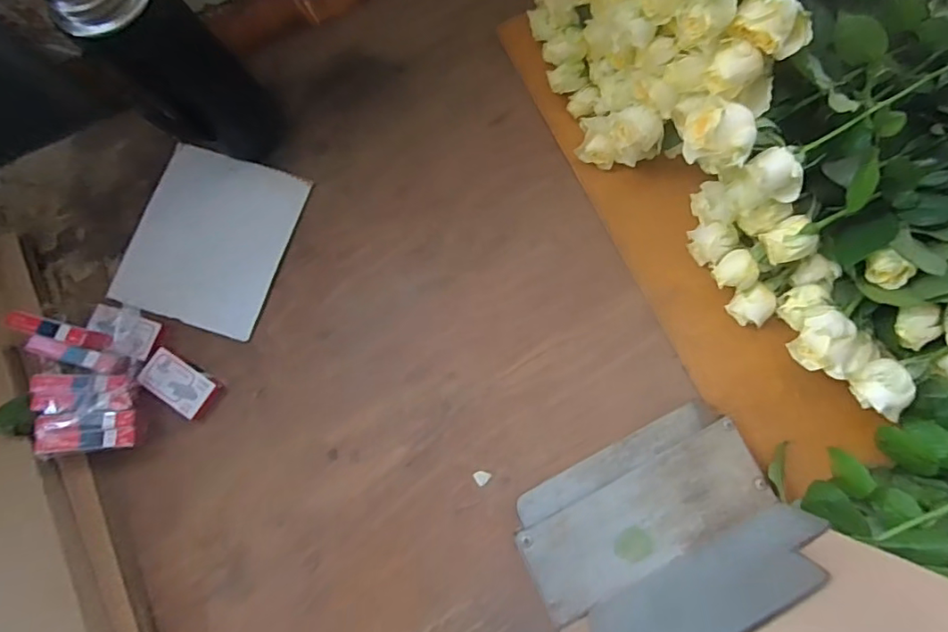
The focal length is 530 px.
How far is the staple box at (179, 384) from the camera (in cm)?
50.7
